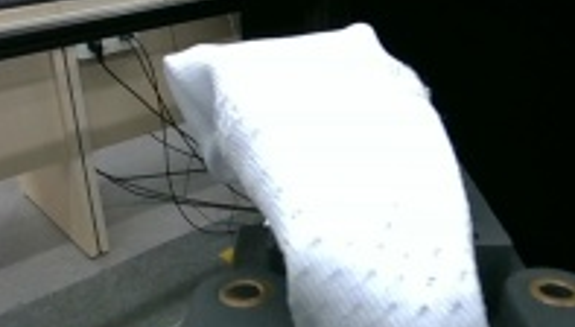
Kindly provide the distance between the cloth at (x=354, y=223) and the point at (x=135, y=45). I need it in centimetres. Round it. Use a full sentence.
The distance separating the cloth at (x=354, y=223) and the point at (x=135, y=45) is roughly 168 centimetres.
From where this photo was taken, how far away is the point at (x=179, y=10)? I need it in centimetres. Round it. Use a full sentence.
The image puts the point at (x=179, y=10) at a depth of 128 centimetres.
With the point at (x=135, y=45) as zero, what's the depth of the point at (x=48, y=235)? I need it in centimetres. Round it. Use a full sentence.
The depth gap between the point at (x=135, y=45) and the farther point at (x=48, y=235) is 39 centimetres.
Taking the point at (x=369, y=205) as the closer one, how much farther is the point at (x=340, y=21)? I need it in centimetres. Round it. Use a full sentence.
The front-to-back separation from the point at (x=369, y=205) back to the point at (x=340, y=21) is 135 centimetres.
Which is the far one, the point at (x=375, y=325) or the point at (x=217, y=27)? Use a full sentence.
Of the point at (x=375, y=325) and the point at (x=217, y=27), the one farther from the camera is the point at (x=217, y=27).
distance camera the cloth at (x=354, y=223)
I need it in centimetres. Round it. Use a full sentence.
The depth at the cloth at (x=354, y=223) is 7 centimetres.
